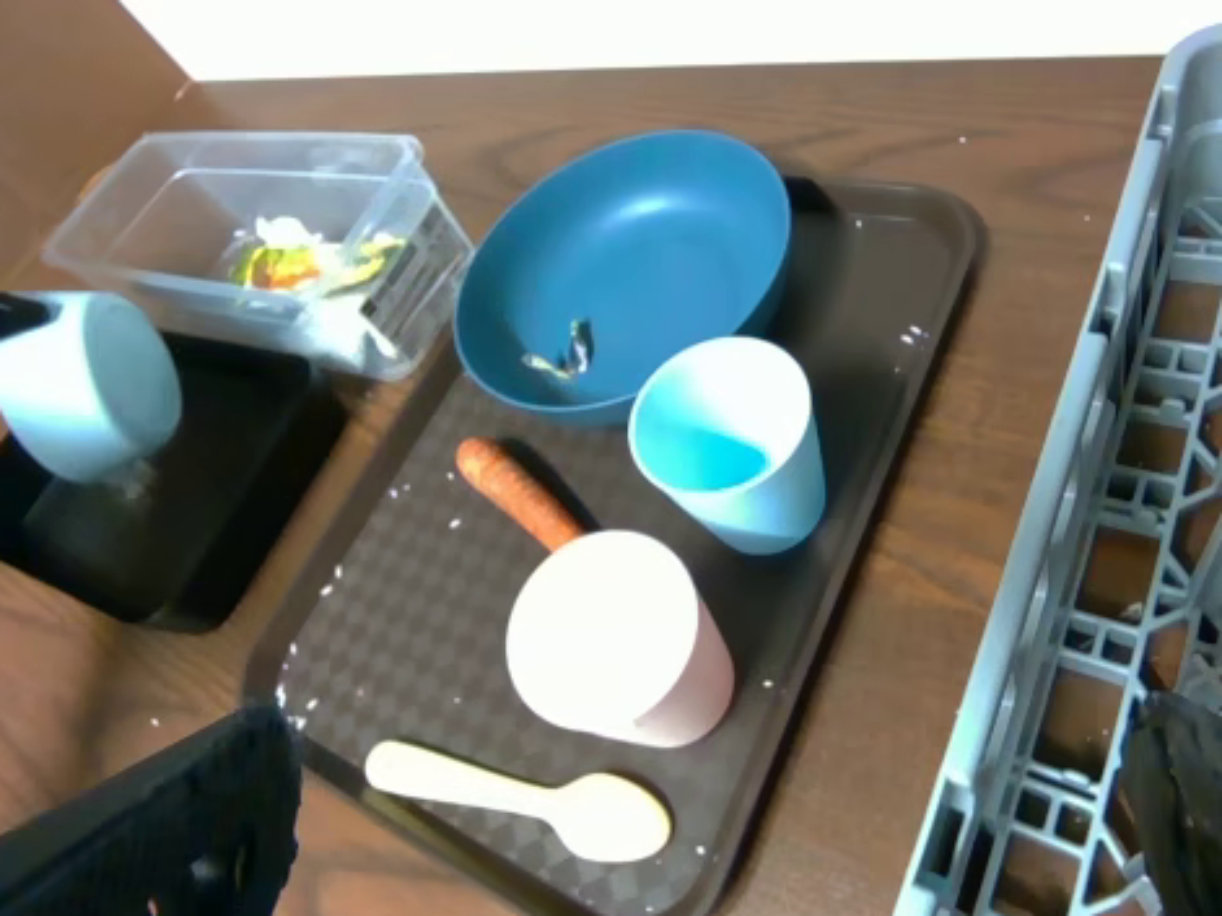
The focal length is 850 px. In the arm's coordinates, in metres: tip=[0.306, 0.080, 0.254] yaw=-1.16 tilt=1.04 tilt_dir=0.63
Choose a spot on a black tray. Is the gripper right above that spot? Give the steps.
Black tray: pixel (382, 670)
Going straight down, the gripper lands at: (904, 906)
Offset right in the image: about -0.268 m
Offset up in the image: about 0.123 m
Image right, in the arm's axes = (cos(yaw), sin(yaw)) = (cos(-1.16), sin(-1.16)) = (0.399, -0.917)
Image up, in the arm's axes = (-sin(yaw), cos(yaw)) = (0.917, 0.399)
Move = offset right * image right + offset up * image up = -0.268 * (0.399, -0.917) + 0.123 * (0.917, 0.399) = (0.006, 0.295) m
Goal = tip + move = (0.306, 0.080) + (0.006, 0.295) = (0.312, 0.375) m
Length of the move = sqrt(0.006^2 + 0.295^2) = 0.295 m
Lined up (within 0.02 m)? 0.295 >= 0.02, so no
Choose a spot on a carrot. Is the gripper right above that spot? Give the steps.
Carrot: pixel (491, 470)
Going straight down, the gripper lands at: (904, 906)
Offset right in the image: about -0.201 m
Offset up in the image: about 0.217 m
Image right, in the arm's axes = (cos(yaw), sin(yaw)) = (cos(-1.16), sin(-1.16)) = (0.399, -0.917)
Image up, in the arm's axes = (-sin(yaw), cos(yaw)) = (0.917, 0.399)
Move = offset right * image right + offset up * image up = -0.201 * (0.399, -0.917) + 0.217 * (0.917, 0.399) = (0.119, 0.271) m
Goal = tip + move = (0.306, 0.080) + (0.119, 0.271) = (0.425, 0.351) m
Length of the move = sqrt(0.119^2 + 0.271^2) = 0.296 m
Lined up (within 0.02 m)? 0.296 >= 0.02, so no
